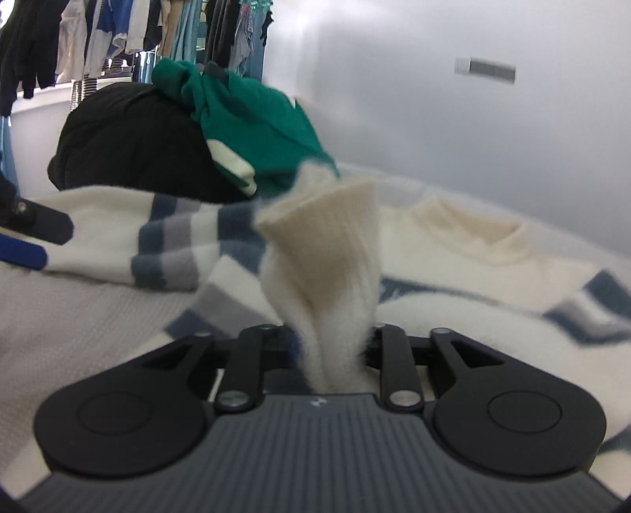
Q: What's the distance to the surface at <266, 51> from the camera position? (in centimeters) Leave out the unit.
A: 184.5
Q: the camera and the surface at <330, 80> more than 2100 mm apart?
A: No.
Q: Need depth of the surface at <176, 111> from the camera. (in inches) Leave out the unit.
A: 13.6
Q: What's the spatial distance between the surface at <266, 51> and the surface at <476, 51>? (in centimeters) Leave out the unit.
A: 150.9
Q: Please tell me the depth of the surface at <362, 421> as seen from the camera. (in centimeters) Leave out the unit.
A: 5.1
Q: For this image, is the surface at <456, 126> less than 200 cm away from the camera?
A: Yes.
